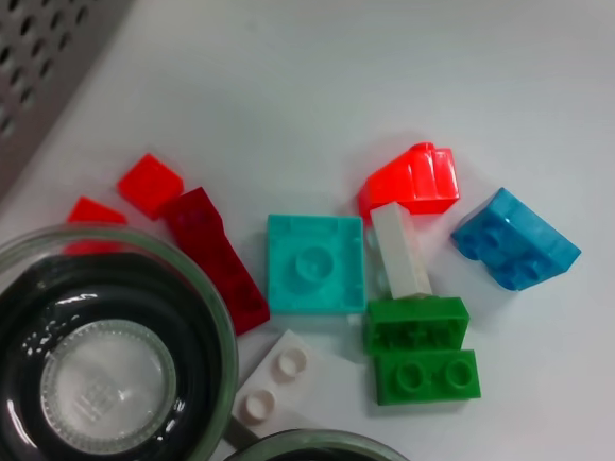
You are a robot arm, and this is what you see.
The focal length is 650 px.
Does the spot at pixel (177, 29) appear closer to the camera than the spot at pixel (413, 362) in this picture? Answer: nope
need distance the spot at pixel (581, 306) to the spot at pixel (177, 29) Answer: 17.5 centimeters
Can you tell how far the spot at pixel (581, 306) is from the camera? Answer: 23.1 centimeters
